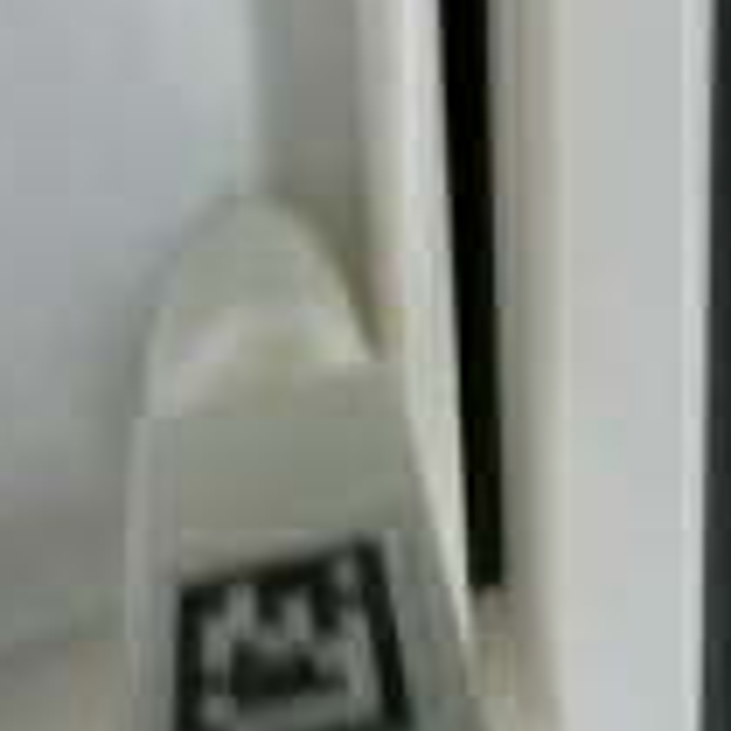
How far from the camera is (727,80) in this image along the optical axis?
0.571 feet

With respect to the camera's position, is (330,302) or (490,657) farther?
(490,657)

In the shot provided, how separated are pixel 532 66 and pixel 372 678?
0.05 metres

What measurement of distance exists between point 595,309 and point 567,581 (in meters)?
0.02

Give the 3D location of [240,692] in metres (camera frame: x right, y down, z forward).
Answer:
(-0.012, 0.017, 0.103)

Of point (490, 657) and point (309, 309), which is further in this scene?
point (490, 657)

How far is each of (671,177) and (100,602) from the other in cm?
9.1

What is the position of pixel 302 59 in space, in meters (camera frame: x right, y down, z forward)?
(-0.009, -0.025, 0.159)

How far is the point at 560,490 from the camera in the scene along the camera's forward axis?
5.93 inches

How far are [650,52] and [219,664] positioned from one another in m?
0.07

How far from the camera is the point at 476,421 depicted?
0.591ft

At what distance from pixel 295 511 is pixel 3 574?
0.227ft

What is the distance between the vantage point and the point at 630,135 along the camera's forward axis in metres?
0.14

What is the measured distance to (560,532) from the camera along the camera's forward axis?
15.2cm

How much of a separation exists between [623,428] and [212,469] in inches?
2.29

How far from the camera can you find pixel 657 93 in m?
0.14

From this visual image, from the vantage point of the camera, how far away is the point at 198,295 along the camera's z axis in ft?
0.49

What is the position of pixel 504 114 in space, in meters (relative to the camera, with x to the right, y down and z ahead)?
(0.019, -0.019, 0.152)

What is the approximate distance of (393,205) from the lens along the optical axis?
0.508 ft

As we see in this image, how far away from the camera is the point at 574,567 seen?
6.04 inches
